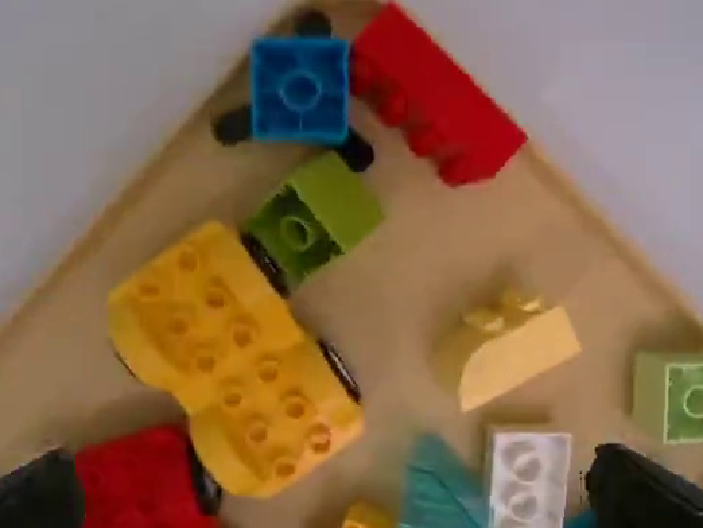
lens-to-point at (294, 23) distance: 20.4 centimeters
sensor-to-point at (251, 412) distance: 18.6 centimeters
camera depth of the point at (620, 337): 22.3 centimeters
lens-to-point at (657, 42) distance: 22.0 centimeters
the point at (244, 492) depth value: 18.6 centimeters
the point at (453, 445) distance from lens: 22.0 centimeters
